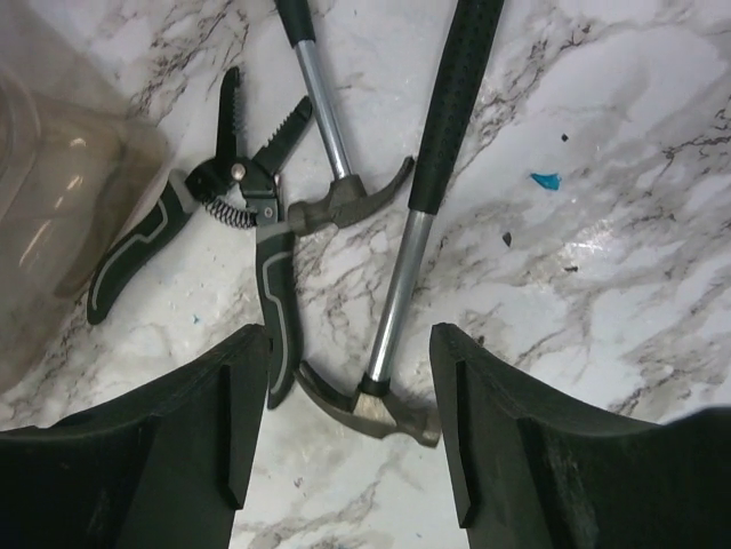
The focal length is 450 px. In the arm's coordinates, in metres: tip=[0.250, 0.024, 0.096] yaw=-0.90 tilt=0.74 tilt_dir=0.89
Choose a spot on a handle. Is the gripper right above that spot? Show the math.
Handle: at (465, 54)
Going straight down, the gripper lands at: (385, 293)
Gap right in the image ≈ 0.036 m
Gap up in the image ≈ 0.107 m
Image right, in the arm's axes = (cos(yaw), sin(yaw)) = (cos(-0.90), sin(-0.90)) = (0.622, -0.783)
Image up, in the arm's axes = (-sin(yaw), cos(yaw)) = (0.783, 0.622)
Move = gap right * image right + gap up * image up = 0.036 * (0.622, -0.783) + 0.107 * (0.783, 0.622) = (0.106, 0.038) m
New position = tip + move = (0.250, 0.024) + (0.106, 0.038) = (0.356, 0.062) m
Distance to move = sqrt(0.106^2 + 0.038^2) = 0.113 m
Lined up (within 0.02 m)? 0.113 >= 0.02, so no
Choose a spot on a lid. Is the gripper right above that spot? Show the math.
Lid: at (18, 114)
Going straight down, the gripper lands at: (385, 293)
Gap right in the image ≈ -0.097 m
Gap up in the image ≈ 0.071 m
Image right, in the arm's axes = (cos(yaw), sin(yaw)) = (cos(-0.90), sin(-0.90)) = (0.622, -0.783)
Image up, in the arm's axes = (-sin(yaw), cos(yaw)) = (0.783, 0.622)
Move = gap right * image right + gap up * image up = -0.097 * (0.622, -0.783) + 0.071 * (0.783, 0.622) = (-0.005, 0.120) m
New position = tip + move = (0.250, 0.024) + (-0.005, 0.120) = (0.245, 0.144) m
Distance to move = sqrt((-0.005)^2 + 0.120^2) = 0.120 m
Lined up (within 0.02 m)? 0.120 >= 0.02, so no
